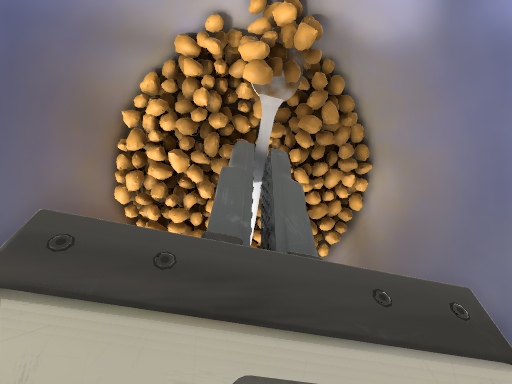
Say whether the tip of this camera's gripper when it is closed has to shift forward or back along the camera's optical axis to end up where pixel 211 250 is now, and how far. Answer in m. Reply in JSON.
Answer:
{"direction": "back", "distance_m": 0.088}

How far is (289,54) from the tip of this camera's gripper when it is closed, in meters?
0.067

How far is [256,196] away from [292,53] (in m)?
0.087

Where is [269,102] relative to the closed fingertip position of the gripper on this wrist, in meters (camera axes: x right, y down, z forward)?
(0.006, -0.032, 0.000)

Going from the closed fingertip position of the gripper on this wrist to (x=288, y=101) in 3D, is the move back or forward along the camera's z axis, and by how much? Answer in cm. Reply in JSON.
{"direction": "forward", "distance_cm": 3.8}

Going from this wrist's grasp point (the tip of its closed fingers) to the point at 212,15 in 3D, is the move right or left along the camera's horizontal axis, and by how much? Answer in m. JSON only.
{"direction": "left", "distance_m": 0.025}

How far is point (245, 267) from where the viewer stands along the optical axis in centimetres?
6.2

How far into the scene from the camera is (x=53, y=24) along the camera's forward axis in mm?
110

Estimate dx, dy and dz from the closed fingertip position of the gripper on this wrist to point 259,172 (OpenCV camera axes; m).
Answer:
(0.001, 0.006, -0.004)

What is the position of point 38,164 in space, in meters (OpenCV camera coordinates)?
(-0.100, -0.013, 0.127)

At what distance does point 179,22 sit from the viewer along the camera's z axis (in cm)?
15.4

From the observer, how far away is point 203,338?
4.7 cm

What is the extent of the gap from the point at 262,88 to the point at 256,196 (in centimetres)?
6.2

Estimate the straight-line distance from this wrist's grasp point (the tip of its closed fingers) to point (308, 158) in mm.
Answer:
73

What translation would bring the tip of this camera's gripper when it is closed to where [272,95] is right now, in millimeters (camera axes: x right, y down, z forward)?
(8, -38, 5)

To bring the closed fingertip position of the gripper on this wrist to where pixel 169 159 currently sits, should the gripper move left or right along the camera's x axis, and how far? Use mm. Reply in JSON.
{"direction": "left", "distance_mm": 56}

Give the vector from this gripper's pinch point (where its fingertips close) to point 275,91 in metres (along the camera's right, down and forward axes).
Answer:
(0.010, -0.041, 0.007)

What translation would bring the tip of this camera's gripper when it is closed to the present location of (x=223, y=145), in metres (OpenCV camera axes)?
(-0.023, -0.014, 0.031)

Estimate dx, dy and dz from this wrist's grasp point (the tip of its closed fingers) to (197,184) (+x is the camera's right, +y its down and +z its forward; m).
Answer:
(-0.042, 0.012, 0.039)
